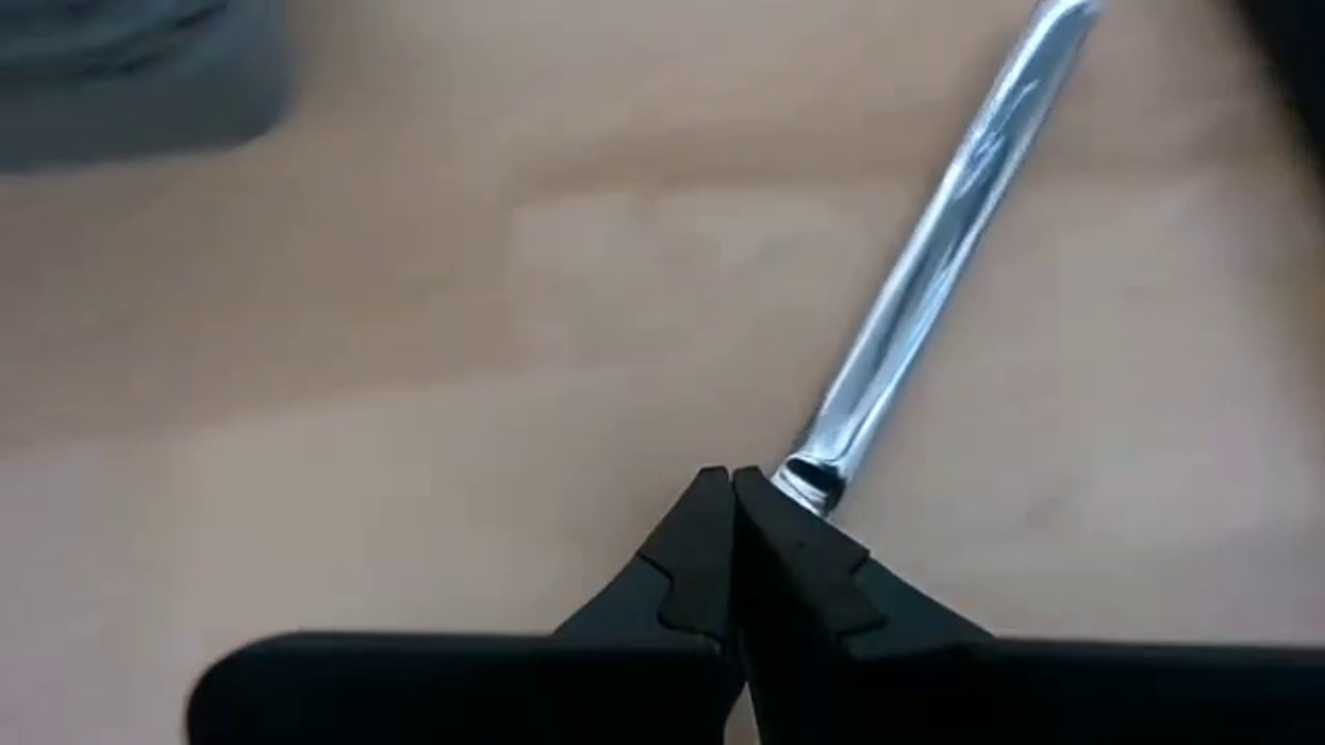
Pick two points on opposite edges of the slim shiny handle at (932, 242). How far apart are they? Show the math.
Physical span ≈ 1.1 cm
Edge pixels: (914, 232), (965, 260)
Span in the image = sqrt((965 - 914)^2 + (260 - 232)^2) = 58 px
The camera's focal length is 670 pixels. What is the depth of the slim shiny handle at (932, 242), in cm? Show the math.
Distance = focal length * physical span / span in the image = 670 * 1.1 / 58 = 12.7 cm
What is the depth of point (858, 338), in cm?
12.0
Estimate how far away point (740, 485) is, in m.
0.10
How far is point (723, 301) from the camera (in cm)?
12.3
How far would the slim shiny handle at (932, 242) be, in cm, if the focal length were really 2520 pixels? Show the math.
Distance = focal length * physical span / span in the image = 2520 * 1.1 / 58 = 47.8 cm
